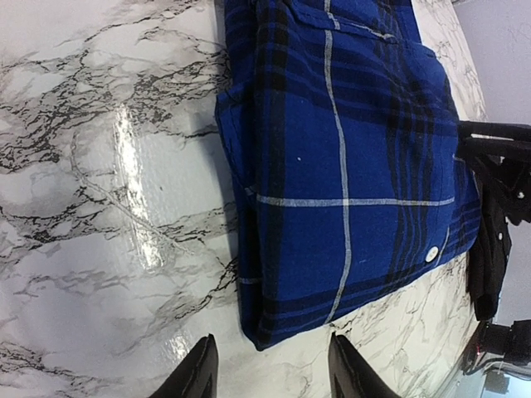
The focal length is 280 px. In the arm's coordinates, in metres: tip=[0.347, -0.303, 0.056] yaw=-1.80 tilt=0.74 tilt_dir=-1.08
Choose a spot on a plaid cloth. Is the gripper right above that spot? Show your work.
Plaid cloth: at (357, 198)
Spot straight below the gripper: (220, 312)
Offset right in the picture ≈ 0.055 m
Offset up in the picture ≈ 0.057 m
Picture right, in the arm's axes = (cos(yaw), sin(yaw)) = (cos(-1.80), sin(-1.80)) = (-0.227, -0.974)
Picture up, in the arm's axes = (-sin(yaw), cos(yaw)) = (0.974, -0.227)
Move = offset right × picture right + offset up × picture up = 0.055 × (-0.227, -0.974) + 0.057 × (0.974, -0.227) = (0.043, -0.067) m
New position = tip + move = (0.347, -0.303) + (0.043, -0.067) = (0.390, -0.370) m
Length of the move = √(0.043² + (-0.067)²) = 0.080 m
Lined up (within 0.02 m)? 0.080 ≥ 0.02, so no
